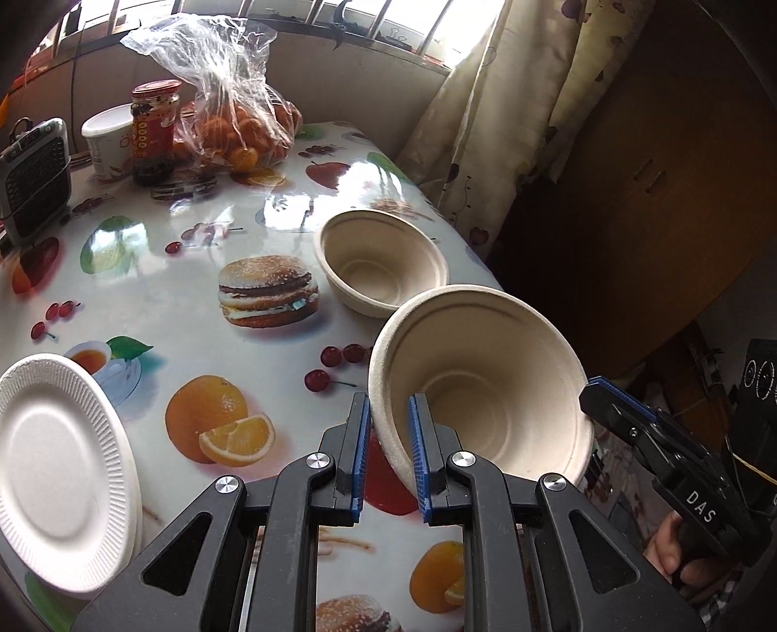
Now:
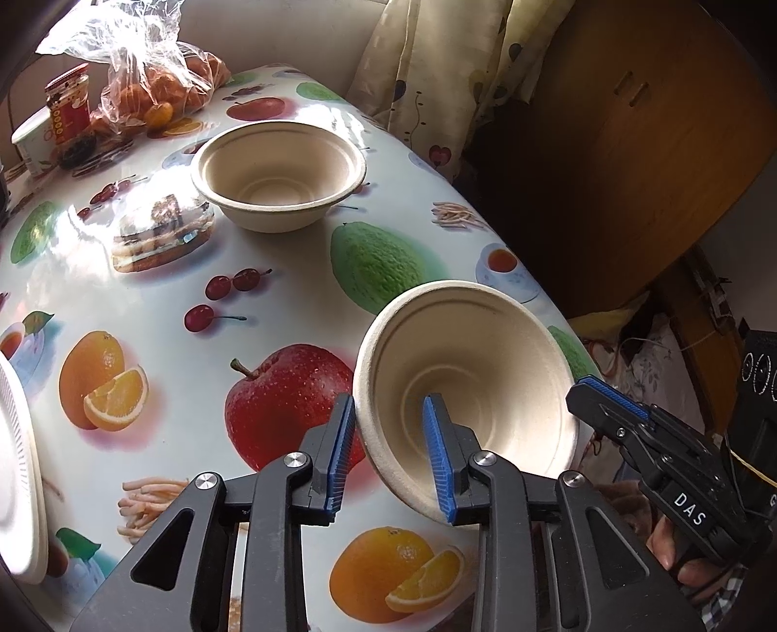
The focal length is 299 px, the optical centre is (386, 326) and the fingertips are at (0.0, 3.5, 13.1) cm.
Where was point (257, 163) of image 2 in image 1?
[356, 245]
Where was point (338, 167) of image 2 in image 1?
[424, 266]
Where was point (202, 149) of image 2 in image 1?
[319, 227]
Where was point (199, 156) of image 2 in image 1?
[319, 234]
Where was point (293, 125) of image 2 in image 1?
[388, 218]
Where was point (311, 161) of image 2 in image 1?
[401, 254]
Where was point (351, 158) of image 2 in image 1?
[436, 261]
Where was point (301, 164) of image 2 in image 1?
[392, 254]
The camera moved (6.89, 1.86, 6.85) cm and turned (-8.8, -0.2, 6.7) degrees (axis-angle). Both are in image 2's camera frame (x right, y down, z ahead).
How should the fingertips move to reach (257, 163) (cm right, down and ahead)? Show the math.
Same point in image 1: (356, 245)
Lens distortion: too large to triangulate
Depth by eye ≈ 21.3 cm
Right of the camera ≈ -11.2 cm
Down from the camera ≈ -14.1 cm
Offset = (right, down, depth) - fingertips = (-11.2, -14.1, 21.3) - (0.0, 3.5, 13.1) = (-11.2, -17.6, 8.2) cm
Between the fingers? no
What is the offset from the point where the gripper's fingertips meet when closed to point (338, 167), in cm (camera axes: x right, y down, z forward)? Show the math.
Same point in image 1: (424, 266)
Lens distortion: too large to triangulate
Depth by eye ≈ 21.9 cm
Right of the camera ≈ -4.0 cm
Down from the camera ≈ -13.1 cm
Offset = (right, down, depth) - fingertips = (-4.0, -13.1, 21.9) - (0.0, 3.5, 13.1) = (-4.0, -16.6, 8.8) cm
Between the fingers? no
